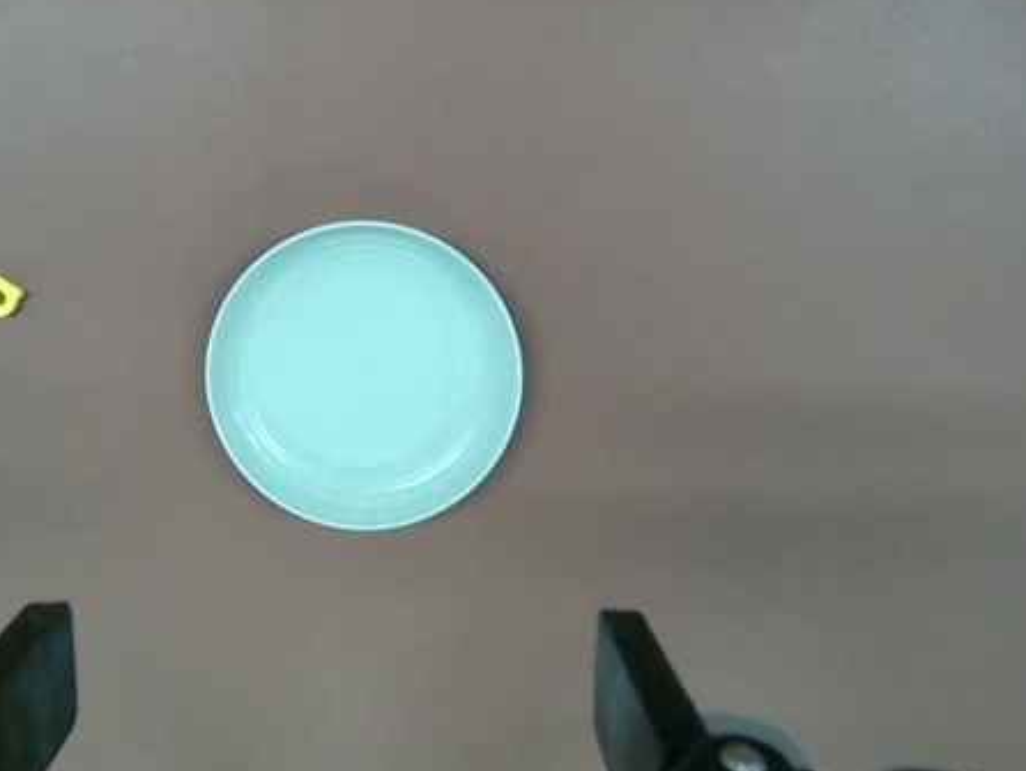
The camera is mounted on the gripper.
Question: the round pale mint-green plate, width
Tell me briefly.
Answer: The real-world width of the round pale mint-green plate is close to 0.20 m.

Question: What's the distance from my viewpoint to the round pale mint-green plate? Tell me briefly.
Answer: The estimated depth of the round pale mint-green plate from the camera is 0.57 m.

